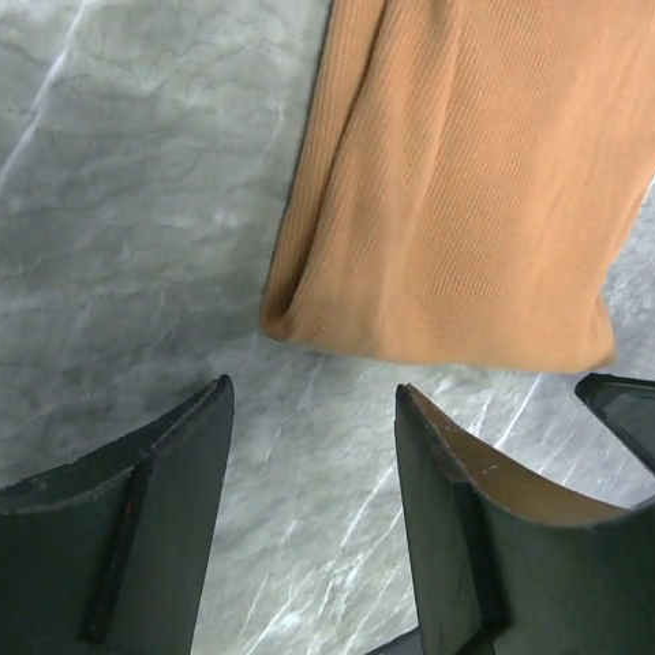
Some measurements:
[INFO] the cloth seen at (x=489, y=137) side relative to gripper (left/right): right
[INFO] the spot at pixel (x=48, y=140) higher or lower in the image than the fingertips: higher
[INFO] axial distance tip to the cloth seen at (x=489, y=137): 0.068 m
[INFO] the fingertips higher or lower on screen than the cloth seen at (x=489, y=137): lower
